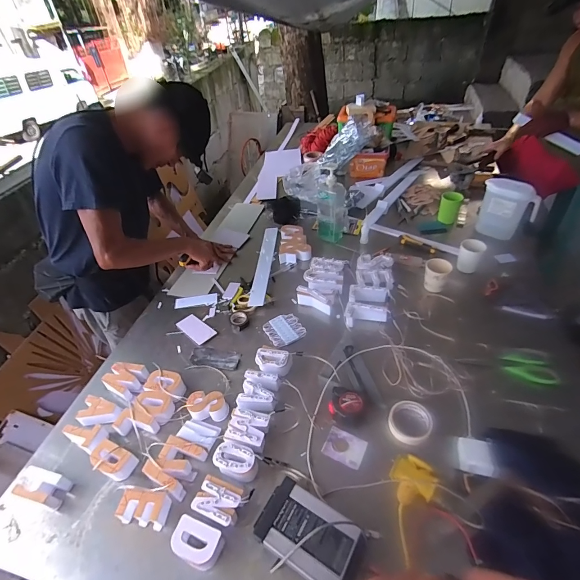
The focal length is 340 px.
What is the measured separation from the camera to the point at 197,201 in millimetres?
2553

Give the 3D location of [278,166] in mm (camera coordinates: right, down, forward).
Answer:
(-61, -659, 1827)

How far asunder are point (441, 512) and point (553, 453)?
0.839 ft

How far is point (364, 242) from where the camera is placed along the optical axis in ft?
4.123

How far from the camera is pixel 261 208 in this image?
1.470m

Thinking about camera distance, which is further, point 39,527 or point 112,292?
point 112,292

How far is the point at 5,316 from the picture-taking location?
135.1 cm

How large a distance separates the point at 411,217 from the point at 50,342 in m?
1.612

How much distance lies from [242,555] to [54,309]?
1.367 metres

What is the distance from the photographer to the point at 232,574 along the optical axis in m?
0.602

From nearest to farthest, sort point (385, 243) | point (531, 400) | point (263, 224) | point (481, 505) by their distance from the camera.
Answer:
point (481, 505)
point (531, 400)
point (385, 243)
point (263, 224)

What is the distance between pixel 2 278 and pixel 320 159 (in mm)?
1431

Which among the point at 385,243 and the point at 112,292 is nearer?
the point at 112,292

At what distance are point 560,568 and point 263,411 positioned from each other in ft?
1.852

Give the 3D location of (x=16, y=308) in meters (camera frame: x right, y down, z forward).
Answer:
(-1.112, 0.074, 1.388)

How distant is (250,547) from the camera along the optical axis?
62.1cm

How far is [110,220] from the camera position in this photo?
0.858 meters

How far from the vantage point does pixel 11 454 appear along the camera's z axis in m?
1.259

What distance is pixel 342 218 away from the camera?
1.233 metres

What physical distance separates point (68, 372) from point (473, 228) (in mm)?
1799

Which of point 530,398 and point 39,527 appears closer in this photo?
point 39,527

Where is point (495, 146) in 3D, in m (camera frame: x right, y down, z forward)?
(0.990, -0.691, 1.646)

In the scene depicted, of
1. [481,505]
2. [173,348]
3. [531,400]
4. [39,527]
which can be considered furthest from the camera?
[173,348]
